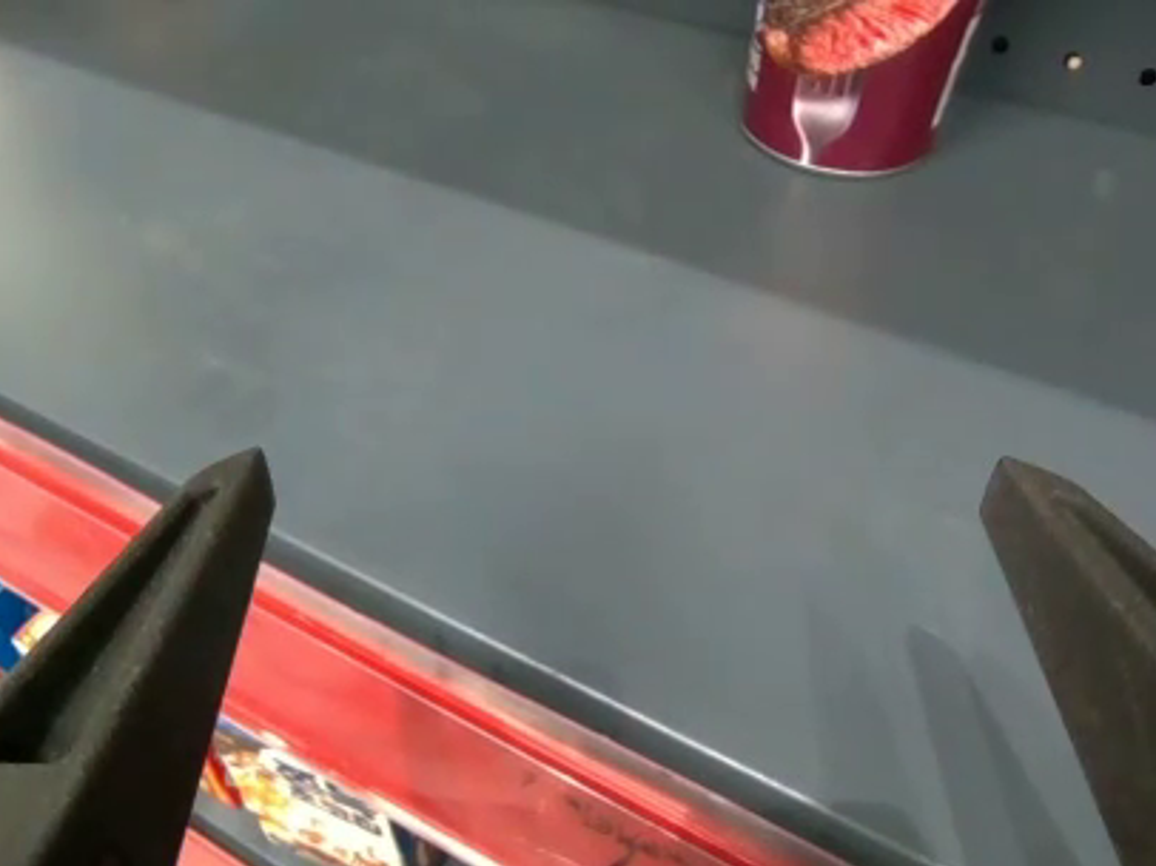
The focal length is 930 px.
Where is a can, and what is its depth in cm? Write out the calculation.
Position in the image: (852, 58)
Endpoints: (750, 88), (952, 88)
Apparent span = 952 - 750 = 202 px
True span: about 7.2 cm
Distance from the camera = focal length * true span / apparent span = 930 * 7.2 / 202 = 33.1 cm
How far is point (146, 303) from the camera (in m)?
0.29
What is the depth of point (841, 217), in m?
0.31
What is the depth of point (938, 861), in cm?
17.7
